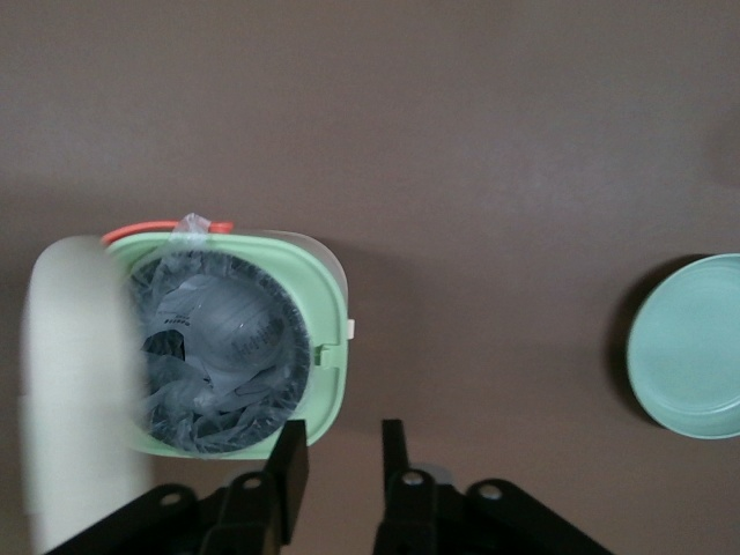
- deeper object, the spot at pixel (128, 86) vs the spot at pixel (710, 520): the spot at pixel (710, 520)
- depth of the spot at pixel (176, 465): 49.6 cm
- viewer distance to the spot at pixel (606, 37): 43.8 cm
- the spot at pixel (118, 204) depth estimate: 45.6 cm
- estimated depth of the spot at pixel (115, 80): 43.9 cm
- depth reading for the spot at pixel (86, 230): 46.0 cm
